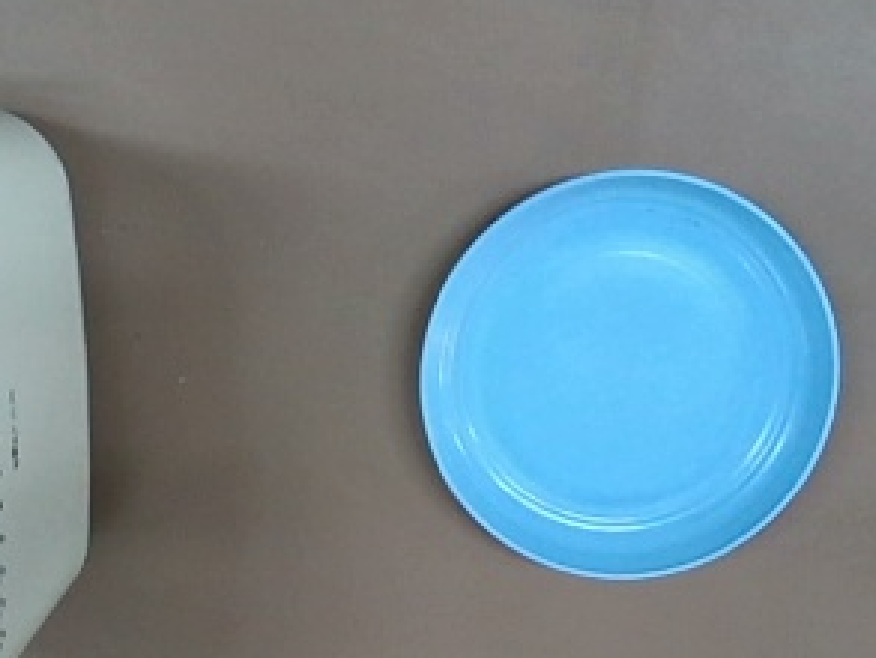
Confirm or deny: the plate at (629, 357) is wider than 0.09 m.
yes
